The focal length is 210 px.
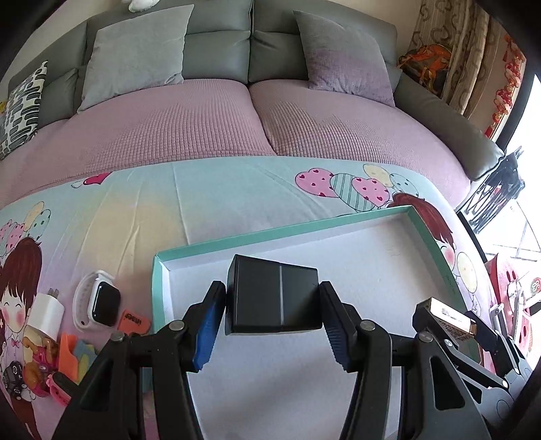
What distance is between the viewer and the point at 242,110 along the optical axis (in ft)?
1.36

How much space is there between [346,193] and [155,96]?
0.55 meters

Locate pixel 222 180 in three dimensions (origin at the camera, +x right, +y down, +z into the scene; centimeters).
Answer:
(-5.8, -6.5, 24.8)

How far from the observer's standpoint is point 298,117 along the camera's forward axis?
1.327 ft

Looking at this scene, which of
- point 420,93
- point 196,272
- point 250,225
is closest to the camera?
point 196,272

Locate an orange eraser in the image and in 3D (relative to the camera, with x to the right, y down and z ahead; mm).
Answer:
[135,320], at (-106, 69, 128)

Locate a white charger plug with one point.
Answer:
(48, 312)

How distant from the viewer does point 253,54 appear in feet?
1.93

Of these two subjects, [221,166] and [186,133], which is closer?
[221,166]

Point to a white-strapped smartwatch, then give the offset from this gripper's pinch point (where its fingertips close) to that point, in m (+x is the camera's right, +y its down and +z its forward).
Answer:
(97, 298), offset (-0.143, 0.019, -0.008)

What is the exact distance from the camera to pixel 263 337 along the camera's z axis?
15.2 centimetres

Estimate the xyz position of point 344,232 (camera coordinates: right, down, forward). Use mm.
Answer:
(80, -1, 214)

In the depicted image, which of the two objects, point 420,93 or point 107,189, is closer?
point 107,189

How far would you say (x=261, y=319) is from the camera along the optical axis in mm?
95

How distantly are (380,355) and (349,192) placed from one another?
0.777 ft

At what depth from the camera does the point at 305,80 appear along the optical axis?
0.63 m

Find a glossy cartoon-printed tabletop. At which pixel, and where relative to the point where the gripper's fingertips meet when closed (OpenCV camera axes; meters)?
(209, 203), offset (-0.066, -0.068, 0.093)

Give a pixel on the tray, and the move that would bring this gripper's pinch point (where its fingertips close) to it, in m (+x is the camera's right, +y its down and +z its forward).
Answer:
(344, 225), offset (0.078, -0.043, 0.074)

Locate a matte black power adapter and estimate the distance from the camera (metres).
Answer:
(273, 299), 0.102 metres

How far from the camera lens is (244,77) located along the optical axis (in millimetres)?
645

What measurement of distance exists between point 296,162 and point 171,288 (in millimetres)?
235

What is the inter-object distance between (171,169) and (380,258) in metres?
0.29

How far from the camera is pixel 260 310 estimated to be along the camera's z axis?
0.318 feet
